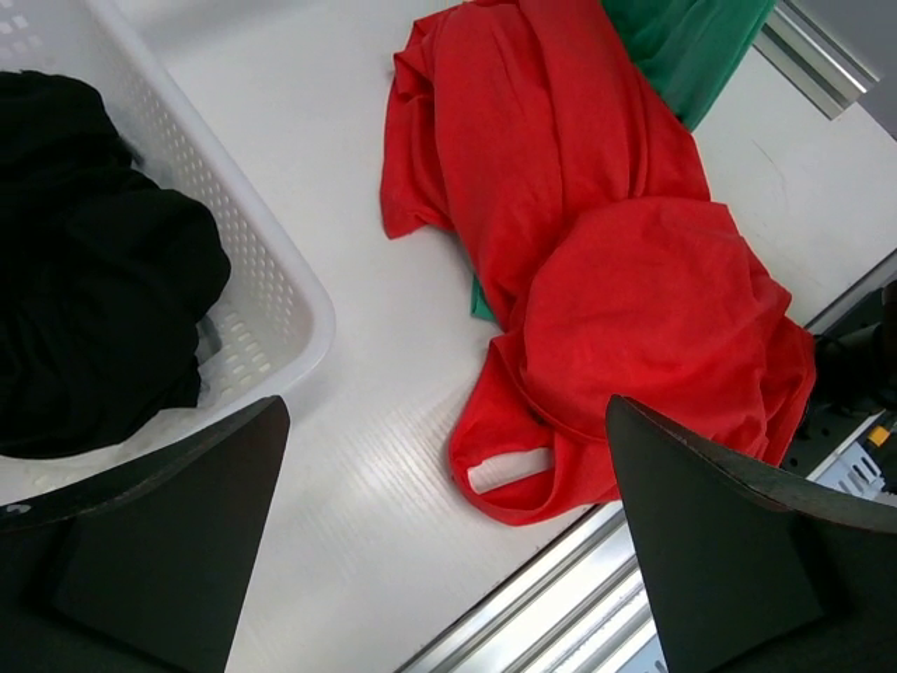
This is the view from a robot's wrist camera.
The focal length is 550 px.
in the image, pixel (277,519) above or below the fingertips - below
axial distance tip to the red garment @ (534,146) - 29.2 centimetres
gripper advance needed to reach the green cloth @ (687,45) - 32.7 centimetres
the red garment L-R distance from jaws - right by 6.3 centimetres
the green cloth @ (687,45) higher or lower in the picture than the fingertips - higher
